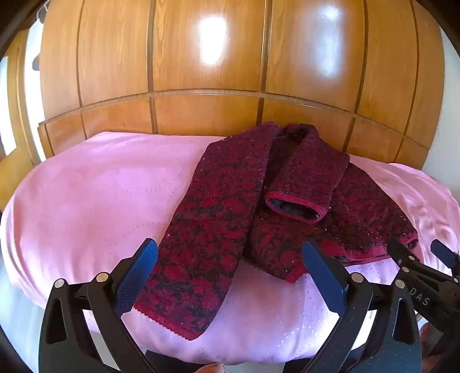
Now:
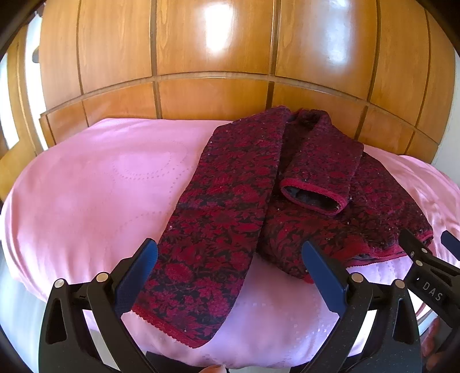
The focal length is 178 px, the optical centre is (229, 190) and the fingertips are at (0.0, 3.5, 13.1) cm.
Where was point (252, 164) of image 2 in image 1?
[240, 179]
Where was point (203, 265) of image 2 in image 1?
[197, 266]
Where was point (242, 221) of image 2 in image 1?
[230, 229]
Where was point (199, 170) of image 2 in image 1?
[192, 184]
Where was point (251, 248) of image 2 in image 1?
[238, 252]
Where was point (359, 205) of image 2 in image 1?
[340, 213]
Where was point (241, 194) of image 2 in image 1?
[230, 206]
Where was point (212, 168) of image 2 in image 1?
[204, 183]
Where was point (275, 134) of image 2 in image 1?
[262, 151]
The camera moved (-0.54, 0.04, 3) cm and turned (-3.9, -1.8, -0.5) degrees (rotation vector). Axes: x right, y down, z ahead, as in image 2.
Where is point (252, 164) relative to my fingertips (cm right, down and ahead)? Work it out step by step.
Match in image 1: (240, 179)
Lens distortion: small
Corrected for the turn = (240, 179) rotated by (3.9, 1.8, 0.5) degrees = (246, 167)
Parallax in x = 246 - 252 = -6 px, too small to triangulate
Depth ~ 23.5 cm
Right of the camera ~ 3.0 cm
Down from the camera ~ -3.6 cm
Offset = (right, down, depth) - fingertips = (3.0, -3.6, 23.5) - (0.0, 3.5, 13.1) = (3.0, -7.1, 10.4) cm
Between the fingers? no
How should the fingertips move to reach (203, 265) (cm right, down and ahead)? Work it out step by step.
Match in image 1: (197, 266)
Lens distortion: too large to triangulate
Depth ~ 15.0 cm
Right of the camera ~ -2.4 cm
Down from the camera ~ 6.8 cm
Offset = (right, down, depth) - fingertips = (-2.4, 6.8, 15.0) - (0.0, 3.5, 13.1) = (-2.4, 3.3, 1.9) cm
Between the fingers? no
